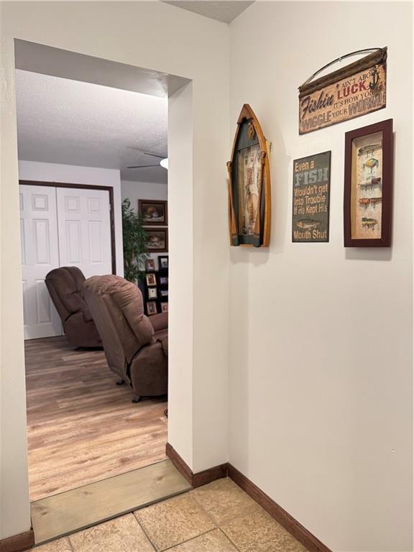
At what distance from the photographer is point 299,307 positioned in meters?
1.76

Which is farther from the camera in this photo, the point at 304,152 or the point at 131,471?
the point at 131,471

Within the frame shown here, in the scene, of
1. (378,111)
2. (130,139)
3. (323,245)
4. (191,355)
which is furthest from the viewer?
(130,139)

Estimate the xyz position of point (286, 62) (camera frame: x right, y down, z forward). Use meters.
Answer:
(0.35, -0.93, 1.77)

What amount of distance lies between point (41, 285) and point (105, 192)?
1.60 metres

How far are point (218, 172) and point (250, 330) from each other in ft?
2.77

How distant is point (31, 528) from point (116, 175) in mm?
4968

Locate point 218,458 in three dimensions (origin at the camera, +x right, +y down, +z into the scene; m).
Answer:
(0.06, 1.02, 2.26)

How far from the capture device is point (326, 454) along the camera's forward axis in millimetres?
1650

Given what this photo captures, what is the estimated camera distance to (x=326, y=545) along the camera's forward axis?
166 cm

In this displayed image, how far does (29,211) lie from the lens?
17.6 feet

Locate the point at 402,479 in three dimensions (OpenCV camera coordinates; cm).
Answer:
(65, 68, 136)

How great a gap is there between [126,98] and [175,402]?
233cm

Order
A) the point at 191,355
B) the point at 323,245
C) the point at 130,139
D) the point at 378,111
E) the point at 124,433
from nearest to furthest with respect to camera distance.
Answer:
the point at 378,111 → the point at 323,245 → the point at 191,355 → the point at 124,433 → the point at 130,139

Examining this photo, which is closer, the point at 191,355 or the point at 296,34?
the point at 296,34

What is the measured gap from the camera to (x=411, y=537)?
1.34m

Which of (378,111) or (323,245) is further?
(323,245)

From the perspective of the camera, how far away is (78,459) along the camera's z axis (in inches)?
98.8

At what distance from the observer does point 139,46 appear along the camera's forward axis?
188 cm

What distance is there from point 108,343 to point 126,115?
2023 mm

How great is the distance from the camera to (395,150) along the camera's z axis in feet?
4.35

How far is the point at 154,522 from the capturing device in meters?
1.92

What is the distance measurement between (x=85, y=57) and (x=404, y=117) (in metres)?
1.34
